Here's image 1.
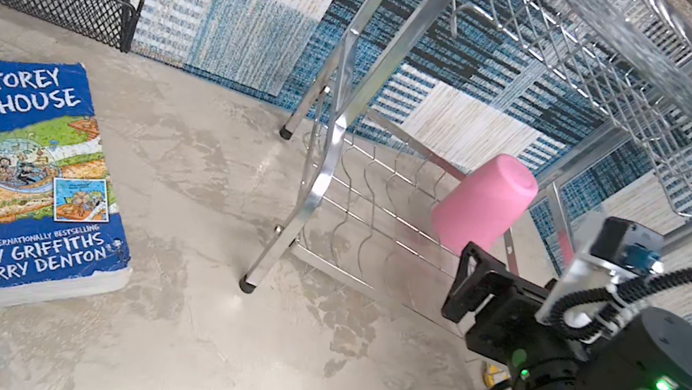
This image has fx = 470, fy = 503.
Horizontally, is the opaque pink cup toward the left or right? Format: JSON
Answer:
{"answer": "right"}
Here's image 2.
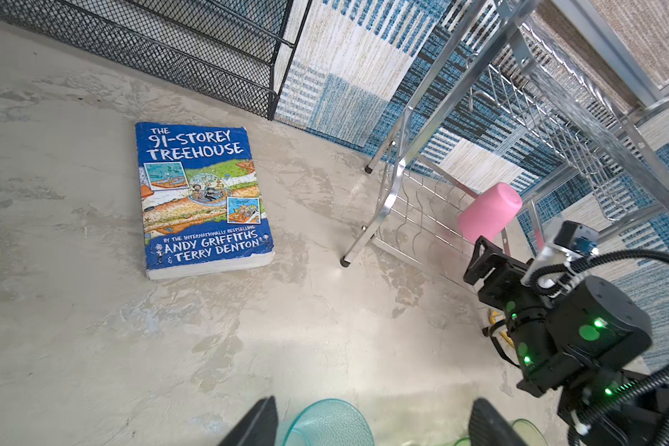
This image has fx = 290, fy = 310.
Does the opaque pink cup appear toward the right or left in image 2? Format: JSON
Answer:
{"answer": "right"}
